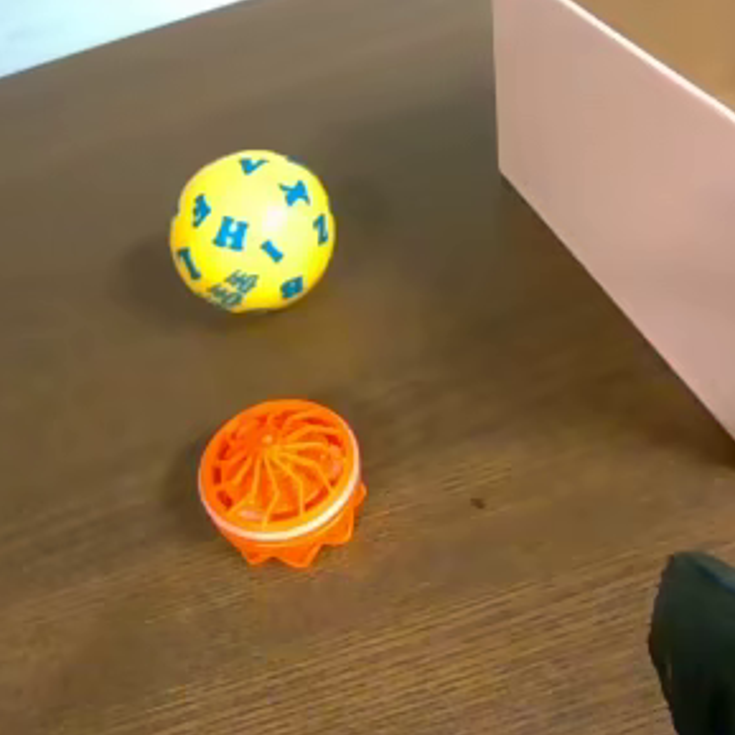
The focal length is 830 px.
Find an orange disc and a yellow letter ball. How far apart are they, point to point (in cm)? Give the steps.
Orange disc: pixel (281, 476), depth: about 25.5 cm
Yellow letter ball: pixel (253, 227), depth: about 30.3 cm
Offset in the image plane: about 8.2 cm
Depth offset = 30.3 - 25.5 = 4.8 cm
Straight-line distance = sqrt(offset in the image plane^2 + depth offset^2) = sqrt(8.2^2 + 4.8^2) = 9.5 cm
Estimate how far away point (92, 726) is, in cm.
23.9
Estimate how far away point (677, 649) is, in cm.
9.1
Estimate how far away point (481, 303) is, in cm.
32.6
